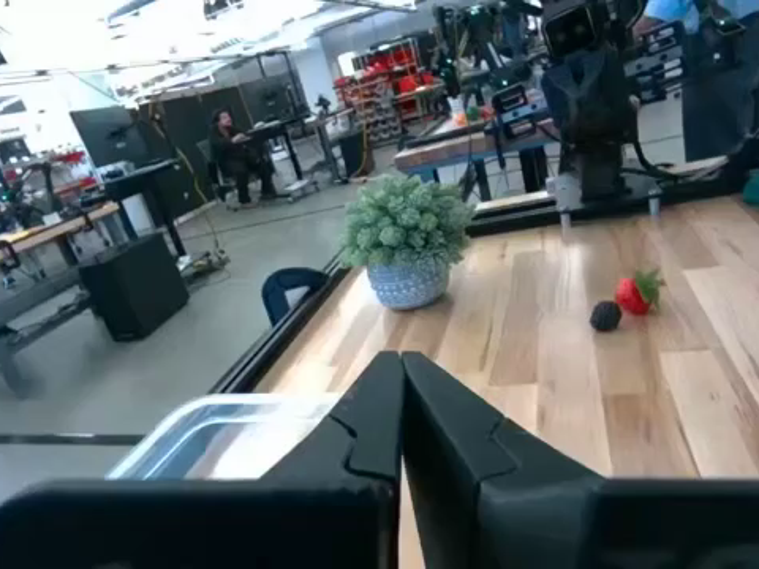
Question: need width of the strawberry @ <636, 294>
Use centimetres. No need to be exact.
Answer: Roughly 3 cm

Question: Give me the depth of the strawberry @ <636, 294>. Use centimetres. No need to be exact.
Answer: Roughly 43 cm

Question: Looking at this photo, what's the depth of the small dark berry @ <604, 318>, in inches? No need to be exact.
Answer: Roughly 17 in

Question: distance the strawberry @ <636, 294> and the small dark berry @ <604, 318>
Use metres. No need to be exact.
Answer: Roughly 0.03 m

